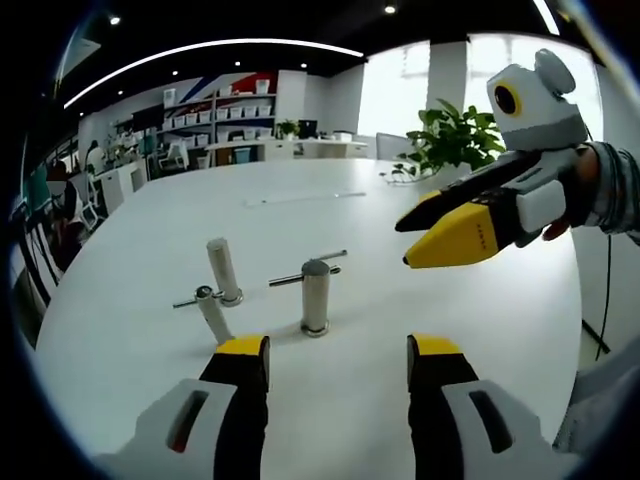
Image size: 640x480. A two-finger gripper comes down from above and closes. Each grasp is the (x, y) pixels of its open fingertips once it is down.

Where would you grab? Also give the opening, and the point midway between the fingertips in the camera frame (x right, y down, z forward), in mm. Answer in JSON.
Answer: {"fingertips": [[254, 293], [349, 303]], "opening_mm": 74, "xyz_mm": [-25, 41, 156]}

